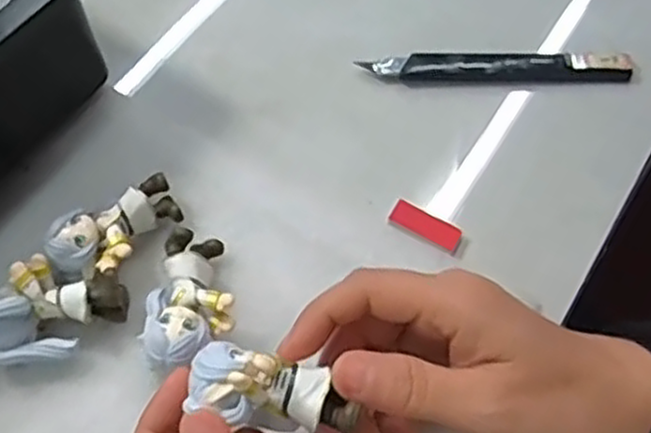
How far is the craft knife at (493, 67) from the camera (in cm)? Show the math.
Edges: (359, 68), (633, 68)
Physical size parallel to the image plane ≈ 14.9 cm
Size in pixels = 633 − 359 = 274 px
Focal length ≈ 750 px
Distance = focal length × physical size ÷ size in pixels = 750 × 14.9 ÷ 274 = 40.8 cm
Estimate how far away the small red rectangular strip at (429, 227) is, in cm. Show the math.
Edges: (392, 209), (460, 244)
Physical size parallel to the image plane ≈ 3.7 cm
Size in pixels = √((460 − 392)² + (244 − 209)²) = 76 px
Distance = focal length × physical size ÷ size in pixels = 750 × 3.7 ÷ 76 = 36.5 cm
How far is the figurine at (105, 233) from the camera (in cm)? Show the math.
Edges: (48, 264), (178, 204)
Physical size parallel to the image plane ≈ 6.7 cm
Size in pixels = √((178 − 48)² + (264 − 204)²) = 143 px
Distance = focal length × physical size ÷ size in pixels = 750 × 6.7 ÷ 143 = 35.1 cm
